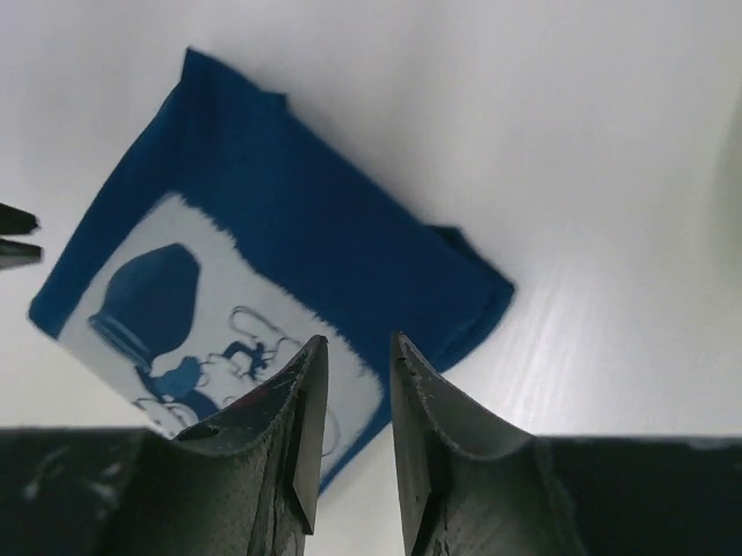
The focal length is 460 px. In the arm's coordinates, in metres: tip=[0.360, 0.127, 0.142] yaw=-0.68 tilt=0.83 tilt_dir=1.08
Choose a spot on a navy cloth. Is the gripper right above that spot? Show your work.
Navy cloth: at (318, 234)
Spot straight below the gripper: (401, 304)
Gap right in the picture ≈ -0.049 m
Gap up in the picture ≈ 0.040 m
Picture right, in the arm's axes = (cos(yaw), sin(yaw)) = (cos(-0.68), sin(-0.68)) = (0.778, -0.629)
Picture up, in the arm's axes = (-sin(yaw), cos(yaw)) = (0.629, 0.778)
Move = gap right × picture right + gap up × picture up = -0.049 × (0.778, -0.629) + 0.040 × (0.629, 0.778) = (-0.013, 0.062) m
Target = tip + move = (0.360, 0.127) + (-0.013, 0.062) = (0.347, 0.189) m
Distance to move = √((-0.013)² + 0.062²) = 0.063 m
Lined up (within 0.02 m)? 0.063 ≥ 0.02, so no
